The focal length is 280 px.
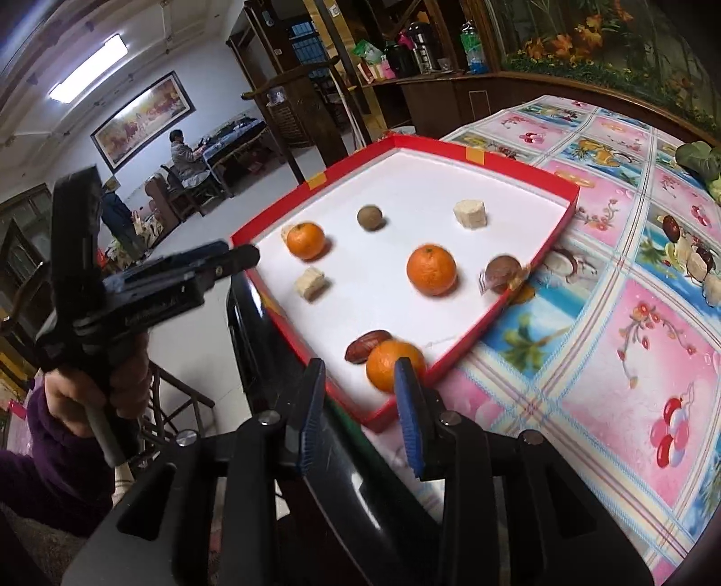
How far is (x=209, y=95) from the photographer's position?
317.2cm

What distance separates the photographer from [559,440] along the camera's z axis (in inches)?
3.84

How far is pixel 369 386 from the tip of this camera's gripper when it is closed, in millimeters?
31

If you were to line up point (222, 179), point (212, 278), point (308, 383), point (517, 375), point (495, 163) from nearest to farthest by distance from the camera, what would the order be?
point (308, 383) → point (517, 375) → point (212, 278) → point (495, 163) → point (222, 179)

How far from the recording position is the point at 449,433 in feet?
0.229

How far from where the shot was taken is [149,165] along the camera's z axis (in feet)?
9.998

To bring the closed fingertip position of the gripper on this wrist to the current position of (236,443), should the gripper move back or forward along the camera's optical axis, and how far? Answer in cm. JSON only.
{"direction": "back", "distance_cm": 6.7}

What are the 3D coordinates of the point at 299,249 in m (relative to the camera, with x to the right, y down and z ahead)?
(-0.050, -0.041, 0.230)

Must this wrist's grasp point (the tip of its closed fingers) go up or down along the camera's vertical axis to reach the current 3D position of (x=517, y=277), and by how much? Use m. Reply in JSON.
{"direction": "up", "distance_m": 0.048}

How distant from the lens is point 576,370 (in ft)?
0.379

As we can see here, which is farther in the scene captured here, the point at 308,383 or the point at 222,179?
the point at 222,179

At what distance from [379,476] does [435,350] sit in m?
0.078

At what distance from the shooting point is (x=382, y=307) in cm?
18.9

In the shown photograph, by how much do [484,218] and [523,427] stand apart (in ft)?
0.530

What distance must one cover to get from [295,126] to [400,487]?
3918 millimetres

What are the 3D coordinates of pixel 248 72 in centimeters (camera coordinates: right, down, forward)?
(-182.5, -376.7, 323.1)

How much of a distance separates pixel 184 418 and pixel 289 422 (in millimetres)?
1323

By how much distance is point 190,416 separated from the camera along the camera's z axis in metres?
1.005

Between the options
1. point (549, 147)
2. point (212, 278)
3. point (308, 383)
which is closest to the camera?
point (308, 383)

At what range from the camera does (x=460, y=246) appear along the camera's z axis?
201mm

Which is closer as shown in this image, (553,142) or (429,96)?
(553,142)

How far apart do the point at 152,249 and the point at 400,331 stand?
4187 mm

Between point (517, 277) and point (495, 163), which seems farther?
point (495, 163)

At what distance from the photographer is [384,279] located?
20.4 centimetres

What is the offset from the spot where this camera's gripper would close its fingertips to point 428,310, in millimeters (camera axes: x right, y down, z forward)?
(44, -28, 46)

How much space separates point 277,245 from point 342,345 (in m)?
0.147

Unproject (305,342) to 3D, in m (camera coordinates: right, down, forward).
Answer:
(-0.037, 0.031, 0.190)
